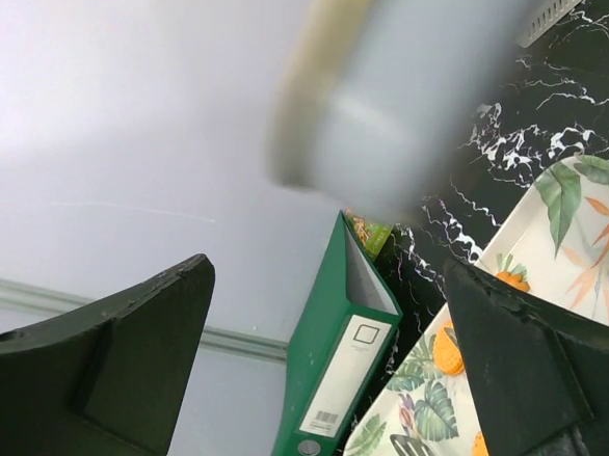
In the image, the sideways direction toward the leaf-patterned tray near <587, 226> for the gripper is right.
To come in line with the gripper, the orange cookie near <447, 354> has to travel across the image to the left.
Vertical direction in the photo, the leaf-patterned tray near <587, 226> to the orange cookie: down.
